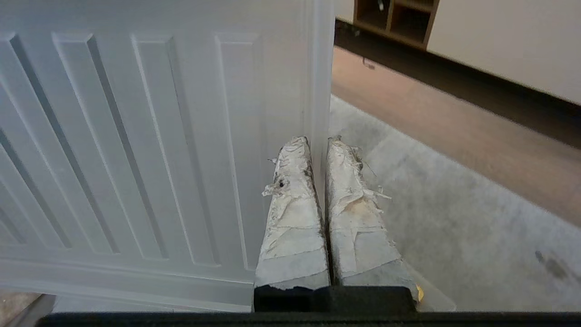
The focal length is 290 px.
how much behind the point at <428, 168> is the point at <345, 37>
578 millimeters.
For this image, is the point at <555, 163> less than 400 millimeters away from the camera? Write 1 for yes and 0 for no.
0
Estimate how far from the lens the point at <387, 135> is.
1032 millimeters.
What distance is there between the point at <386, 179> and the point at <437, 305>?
387 millimeters.
